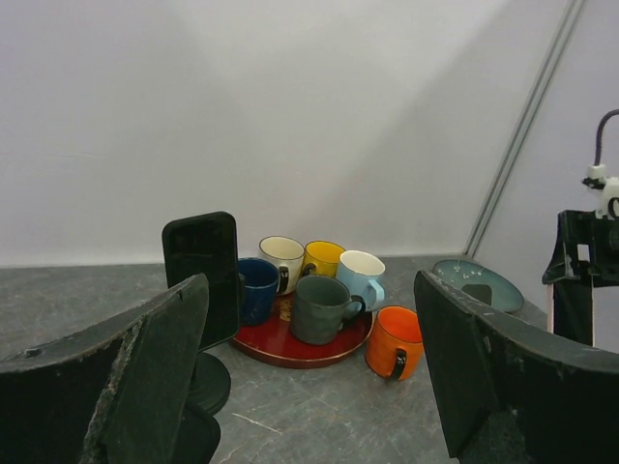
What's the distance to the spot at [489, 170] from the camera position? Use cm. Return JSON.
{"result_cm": 102.3}
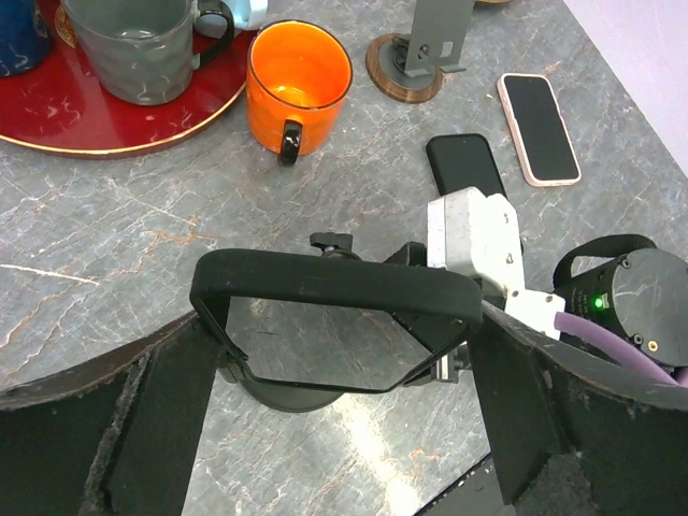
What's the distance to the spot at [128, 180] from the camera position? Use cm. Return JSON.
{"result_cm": 36.3}
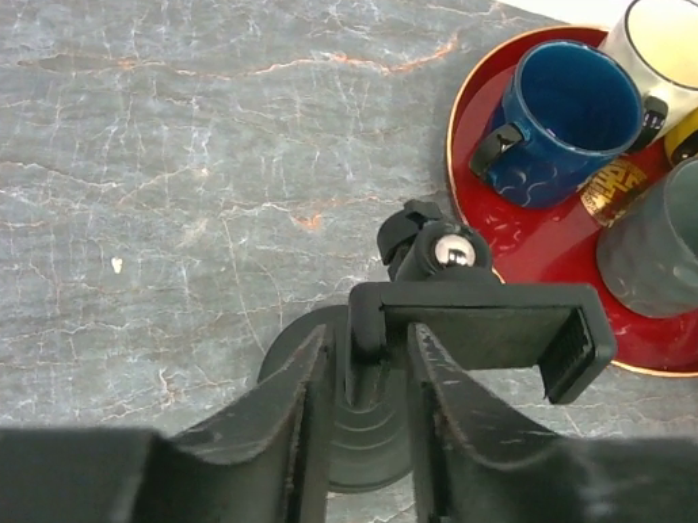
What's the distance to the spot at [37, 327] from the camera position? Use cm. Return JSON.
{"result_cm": 31.9}
